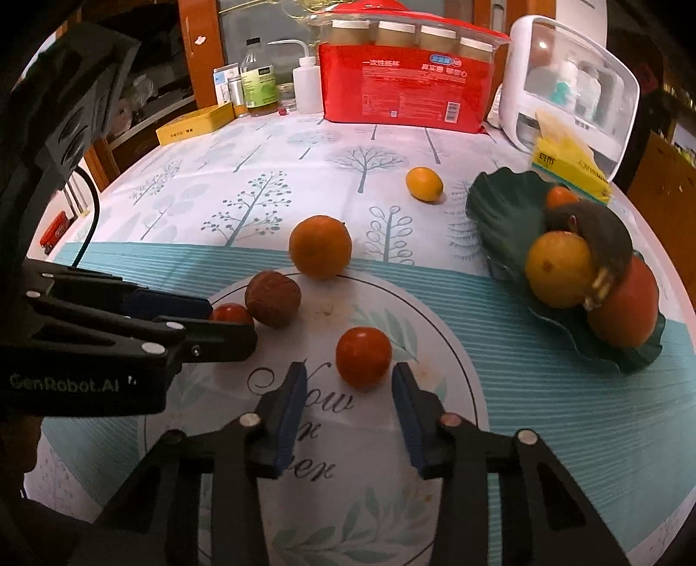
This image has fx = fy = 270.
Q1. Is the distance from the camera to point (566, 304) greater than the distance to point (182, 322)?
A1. Yes.

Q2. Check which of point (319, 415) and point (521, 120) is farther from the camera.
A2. Point (521, 120).

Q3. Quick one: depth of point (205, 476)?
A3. Around 101 mm.

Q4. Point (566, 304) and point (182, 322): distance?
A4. Around 213 mm.

